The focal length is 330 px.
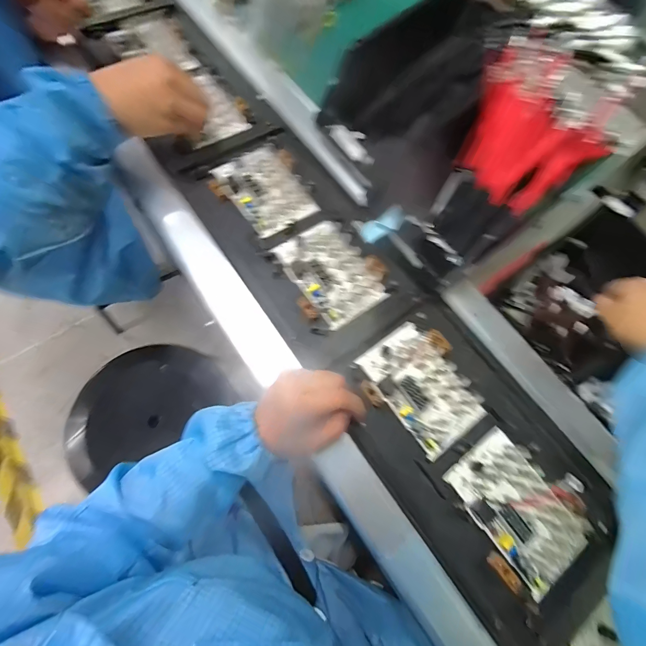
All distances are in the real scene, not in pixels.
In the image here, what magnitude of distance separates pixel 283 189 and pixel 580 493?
515 millimetres

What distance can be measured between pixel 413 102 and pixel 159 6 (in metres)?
0.49

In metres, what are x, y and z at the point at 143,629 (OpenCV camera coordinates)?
(-0.112, 0.190, 0.206)

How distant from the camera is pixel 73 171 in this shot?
37.0 centimetres

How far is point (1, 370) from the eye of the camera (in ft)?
3.32

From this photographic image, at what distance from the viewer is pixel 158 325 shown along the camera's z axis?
1165mm

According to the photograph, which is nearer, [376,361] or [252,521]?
[376,361]

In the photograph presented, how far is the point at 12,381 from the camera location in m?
1.01

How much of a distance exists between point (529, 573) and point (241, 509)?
0.37 metres

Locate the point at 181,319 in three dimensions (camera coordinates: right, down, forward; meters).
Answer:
(-0.508, -0.012, 1.190)

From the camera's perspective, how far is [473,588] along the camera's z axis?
0.33m

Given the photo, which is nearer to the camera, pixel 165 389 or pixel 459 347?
pixel 459 347

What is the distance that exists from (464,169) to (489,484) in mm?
379

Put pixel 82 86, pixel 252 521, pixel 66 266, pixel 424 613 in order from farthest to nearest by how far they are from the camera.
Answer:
pixel 66 266, pixel 252 521, pixel 82 86, pixel 424 613

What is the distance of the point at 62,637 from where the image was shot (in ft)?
0.52

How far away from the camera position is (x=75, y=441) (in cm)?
63.3

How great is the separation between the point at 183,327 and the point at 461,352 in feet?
3.40

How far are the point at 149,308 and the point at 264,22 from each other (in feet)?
2.94

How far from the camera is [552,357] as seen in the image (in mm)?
452

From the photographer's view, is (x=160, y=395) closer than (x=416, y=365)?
No

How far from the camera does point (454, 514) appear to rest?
0.34 meters

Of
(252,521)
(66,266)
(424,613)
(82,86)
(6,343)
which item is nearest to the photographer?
(424,613)

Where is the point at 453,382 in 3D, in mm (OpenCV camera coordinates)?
(152, 70, 386)
